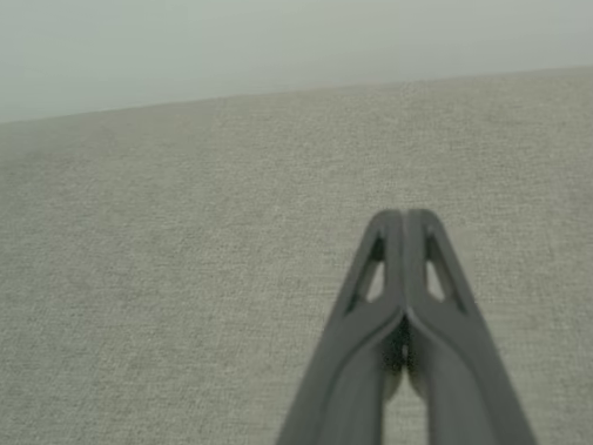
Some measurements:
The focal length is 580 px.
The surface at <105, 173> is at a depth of forty-six centimetres.
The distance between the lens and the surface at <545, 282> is twenty-six centimetres.
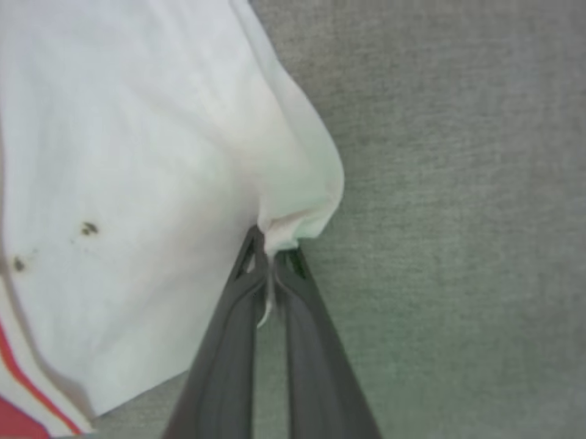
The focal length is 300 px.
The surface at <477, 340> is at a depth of ten centimetres.
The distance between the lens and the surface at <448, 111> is nine centimetres.
